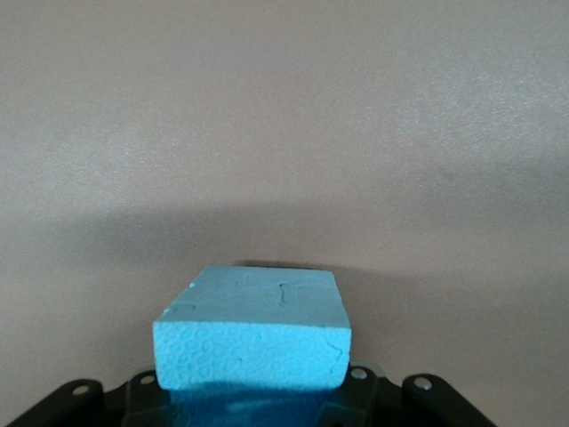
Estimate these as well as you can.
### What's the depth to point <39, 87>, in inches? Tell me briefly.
It's roughly 7.0 in from the lens.

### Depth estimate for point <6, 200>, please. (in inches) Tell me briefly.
Roughly 7.4 in.

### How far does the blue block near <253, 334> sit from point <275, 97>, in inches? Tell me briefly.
I'd say 4.4 in.

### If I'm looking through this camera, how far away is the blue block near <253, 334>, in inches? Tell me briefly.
Its depth is about 4.0 in.

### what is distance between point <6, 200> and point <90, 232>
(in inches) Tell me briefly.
About 2.0 in apart.

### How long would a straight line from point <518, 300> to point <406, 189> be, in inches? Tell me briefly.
roughly 3.0 in

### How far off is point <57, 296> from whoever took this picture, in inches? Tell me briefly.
Close to 7.5 in.

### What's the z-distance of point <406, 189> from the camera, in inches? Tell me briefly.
Looks like 6.4 in.

